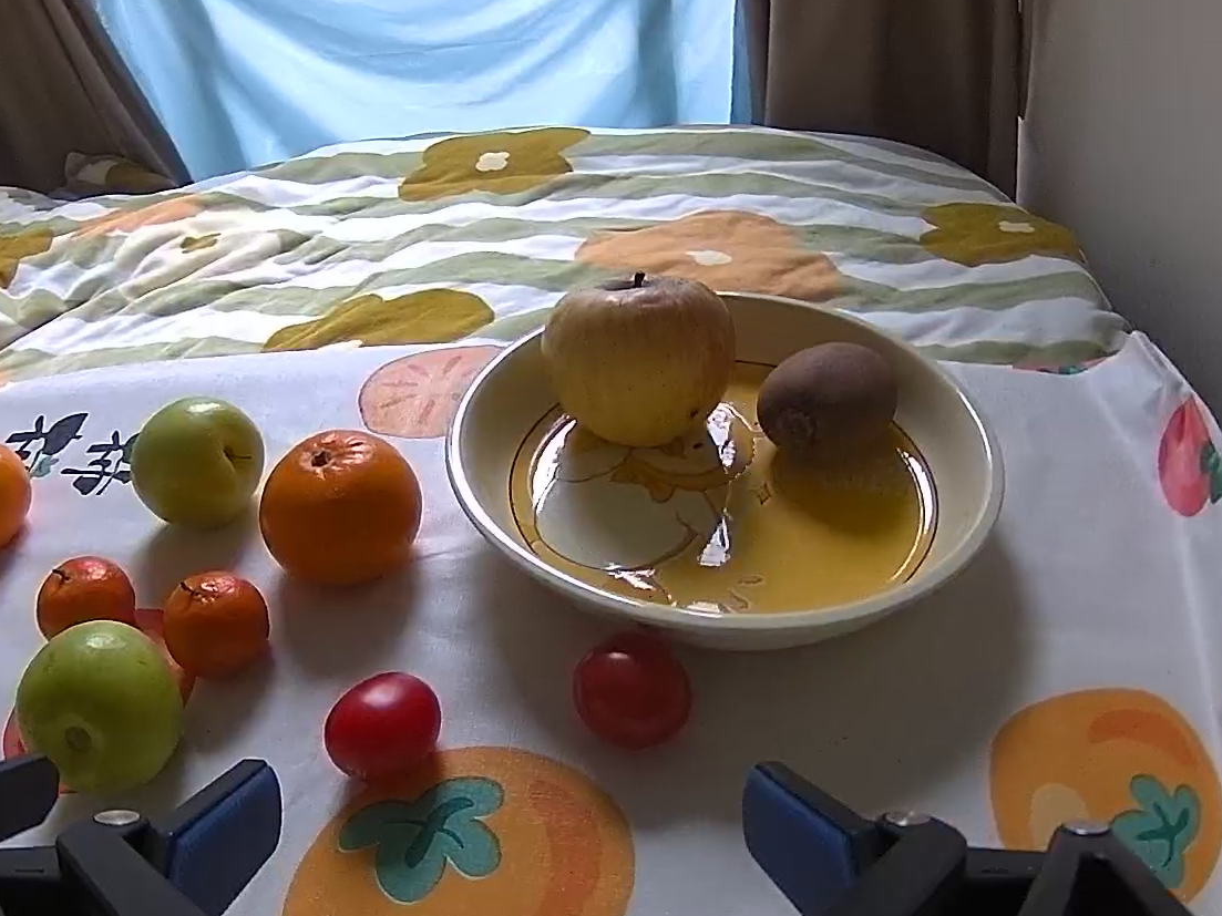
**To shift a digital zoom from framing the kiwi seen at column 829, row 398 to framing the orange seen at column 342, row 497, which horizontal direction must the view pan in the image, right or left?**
left

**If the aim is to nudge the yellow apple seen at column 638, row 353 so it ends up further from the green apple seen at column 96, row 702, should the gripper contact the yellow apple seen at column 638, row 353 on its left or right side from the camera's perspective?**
left

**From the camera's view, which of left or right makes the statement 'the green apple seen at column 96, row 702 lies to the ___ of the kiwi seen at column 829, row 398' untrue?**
right

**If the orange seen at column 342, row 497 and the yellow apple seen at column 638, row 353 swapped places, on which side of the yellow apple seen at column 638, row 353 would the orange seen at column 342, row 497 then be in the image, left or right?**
right

